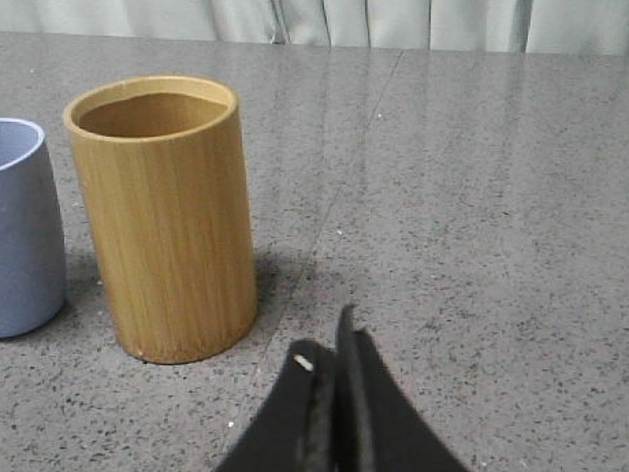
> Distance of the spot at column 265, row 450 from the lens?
8.0 centimetres
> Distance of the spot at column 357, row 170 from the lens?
53.2 centimetres
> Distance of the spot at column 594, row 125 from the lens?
58.4 centimetres
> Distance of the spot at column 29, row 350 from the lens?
37.3 centimetres
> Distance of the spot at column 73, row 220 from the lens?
48.7 centimetres
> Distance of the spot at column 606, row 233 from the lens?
44.3 centimetres
